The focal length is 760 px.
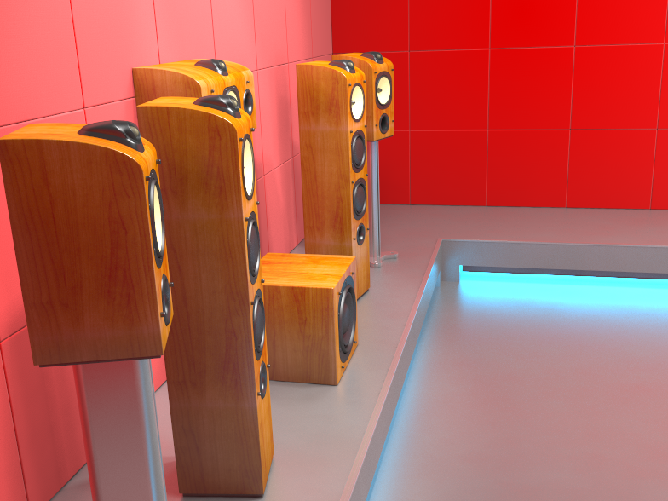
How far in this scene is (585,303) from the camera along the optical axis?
12.9ft

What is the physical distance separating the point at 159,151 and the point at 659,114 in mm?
3715

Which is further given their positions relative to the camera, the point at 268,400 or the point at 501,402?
the point at 501,402

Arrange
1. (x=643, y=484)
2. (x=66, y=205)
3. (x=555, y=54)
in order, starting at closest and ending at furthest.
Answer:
(x=66, y=205)
(x=643, y=484)
(x=555, y=54)

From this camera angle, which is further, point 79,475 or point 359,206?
point 359,206

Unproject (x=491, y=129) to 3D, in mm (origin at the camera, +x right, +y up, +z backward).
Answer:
(999, 767, -4818)

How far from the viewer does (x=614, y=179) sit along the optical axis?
15.5 ft

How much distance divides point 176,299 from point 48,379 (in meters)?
0.46

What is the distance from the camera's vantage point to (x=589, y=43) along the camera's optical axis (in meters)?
4.53

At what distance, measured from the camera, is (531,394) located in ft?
9.92

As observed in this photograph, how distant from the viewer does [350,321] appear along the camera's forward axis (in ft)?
9.21

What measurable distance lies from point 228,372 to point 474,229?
279 centimetres

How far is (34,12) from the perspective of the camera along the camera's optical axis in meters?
1.89

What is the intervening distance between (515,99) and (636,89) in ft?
2.32

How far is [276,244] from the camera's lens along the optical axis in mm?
3889

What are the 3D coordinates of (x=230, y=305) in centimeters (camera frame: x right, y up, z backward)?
(-25, -14, -185)

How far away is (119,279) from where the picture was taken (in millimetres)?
1314

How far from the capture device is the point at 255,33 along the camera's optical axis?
3470 millimetres

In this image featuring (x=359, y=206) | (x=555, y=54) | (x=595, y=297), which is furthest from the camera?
(x=555, y=54)

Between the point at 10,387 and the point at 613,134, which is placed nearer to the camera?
the point at 10,387

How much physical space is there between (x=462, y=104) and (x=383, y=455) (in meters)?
2.79

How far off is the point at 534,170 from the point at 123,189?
155 inches

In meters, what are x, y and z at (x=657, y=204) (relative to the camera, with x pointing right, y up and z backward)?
(2.01, 0.29, -4.72)
